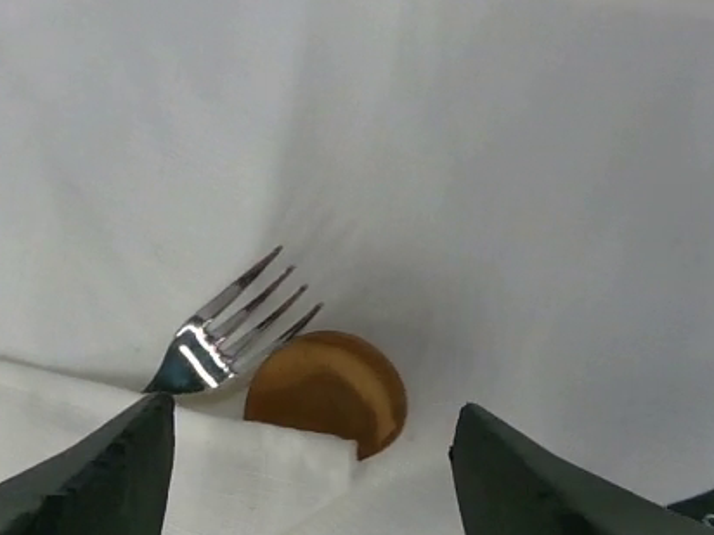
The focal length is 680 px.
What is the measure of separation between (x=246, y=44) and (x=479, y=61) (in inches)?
2.61

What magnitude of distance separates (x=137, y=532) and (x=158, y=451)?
20 mm

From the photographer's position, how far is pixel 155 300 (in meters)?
0.208

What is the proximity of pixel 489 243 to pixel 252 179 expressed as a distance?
7.1cm

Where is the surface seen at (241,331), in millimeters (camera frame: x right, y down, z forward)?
(-35, 19, 202)

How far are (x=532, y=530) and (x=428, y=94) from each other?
0.128 meters

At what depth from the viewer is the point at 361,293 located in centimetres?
19.4

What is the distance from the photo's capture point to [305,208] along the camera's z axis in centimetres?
19.7

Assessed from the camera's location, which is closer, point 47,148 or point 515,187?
point 515,187

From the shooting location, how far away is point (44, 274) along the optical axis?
0.216 metres

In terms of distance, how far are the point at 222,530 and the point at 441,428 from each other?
0.075 m

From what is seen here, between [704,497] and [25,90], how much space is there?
0.234 m

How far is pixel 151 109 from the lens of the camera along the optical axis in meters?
0.207

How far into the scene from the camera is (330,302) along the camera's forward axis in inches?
7.70

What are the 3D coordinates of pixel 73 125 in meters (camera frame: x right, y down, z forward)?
(-0.090, -0.045, 0.213)

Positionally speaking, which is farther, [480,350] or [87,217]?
[87,217]

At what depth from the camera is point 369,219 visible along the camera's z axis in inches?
7.61

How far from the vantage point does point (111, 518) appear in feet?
0.333

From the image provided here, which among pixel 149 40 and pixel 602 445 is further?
pixel 149 40

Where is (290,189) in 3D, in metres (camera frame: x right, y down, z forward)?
(-0.020, -0.022, 0.198)

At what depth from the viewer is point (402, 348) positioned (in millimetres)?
193
